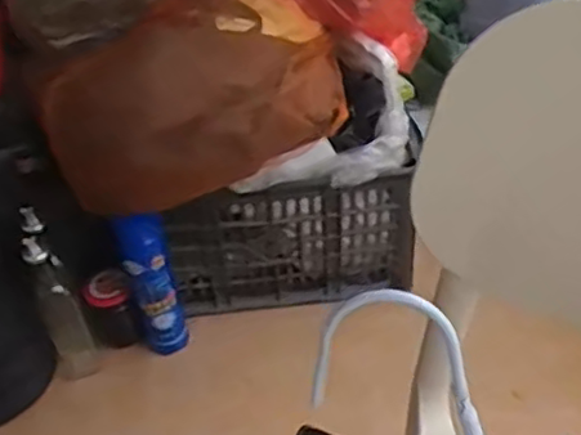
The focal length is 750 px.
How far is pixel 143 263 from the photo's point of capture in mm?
961

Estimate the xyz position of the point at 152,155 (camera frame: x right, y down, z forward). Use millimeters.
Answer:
(-149, -67, 819)

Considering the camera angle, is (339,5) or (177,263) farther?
(177,263)

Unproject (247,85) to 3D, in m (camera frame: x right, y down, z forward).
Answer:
(-0.048, -0.149, 0.851)

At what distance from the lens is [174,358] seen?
3.550 ft

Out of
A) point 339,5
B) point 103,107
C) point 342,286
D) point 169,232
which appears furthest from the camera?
point 342,286

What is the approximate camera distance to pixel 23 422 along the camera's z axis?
3.375 feet

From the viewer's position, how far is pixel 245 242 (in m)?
1.044

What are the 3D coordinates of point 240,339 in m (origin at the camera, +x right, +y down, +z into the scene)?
(-0.071, 0.172, 1.070)

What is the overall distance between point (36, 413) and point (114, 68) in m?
0.502

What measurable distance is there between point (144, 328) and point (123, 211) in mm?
221

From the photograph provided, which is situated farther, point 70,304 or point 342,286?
point 342,286

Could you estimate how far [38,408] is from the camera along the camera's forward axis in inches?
40.89

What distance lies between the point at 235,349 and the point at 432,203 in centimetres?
66.1

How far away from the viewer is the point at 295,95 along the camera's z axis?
857 mm

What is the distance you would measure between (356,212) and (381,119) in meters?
0.144

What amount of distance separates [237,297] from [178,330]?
0.097 m

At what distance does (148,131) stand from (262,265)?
330 millimetres

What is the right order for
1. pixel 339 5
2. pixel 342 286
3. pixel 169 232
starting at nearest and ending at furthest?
pixel 339 5
pixel 169 232
pixel 342 286

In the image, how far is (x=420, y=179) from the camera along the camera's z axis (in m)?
0.443

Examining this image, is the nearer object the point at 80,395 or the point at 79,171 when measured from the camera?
the point at 79,171

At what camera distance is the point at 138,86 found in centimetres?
81.0

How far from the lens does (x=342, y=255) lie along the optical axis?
1.086 m
